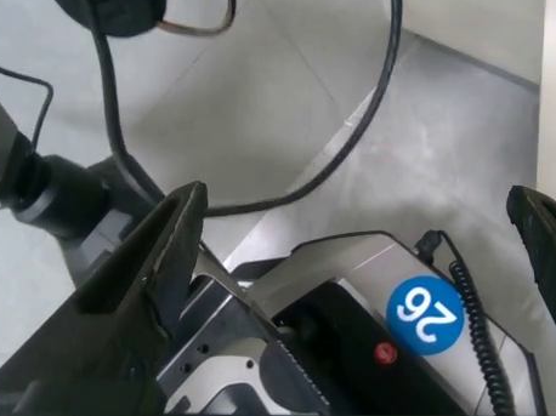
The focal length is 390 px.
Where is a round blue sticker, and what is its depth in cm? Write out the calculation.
Location: (425, 314)
Edges: (399, 286), (454, 342)
Span in the image = √((454 − 399)² + (342 − 286)²) = 78 px
True span ≈ 9.6 cm
Depth = focal length × true span ÷ span in the image = 390 × 9.6 ÷ 78 = 48.0 cm
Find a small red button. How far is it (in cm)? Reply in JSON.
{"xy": [385, 352], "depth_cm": 49.9}
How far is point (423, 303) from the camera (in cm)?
50.2
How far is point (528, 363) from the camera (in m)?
0.436
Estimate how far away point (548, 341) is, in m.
0.634
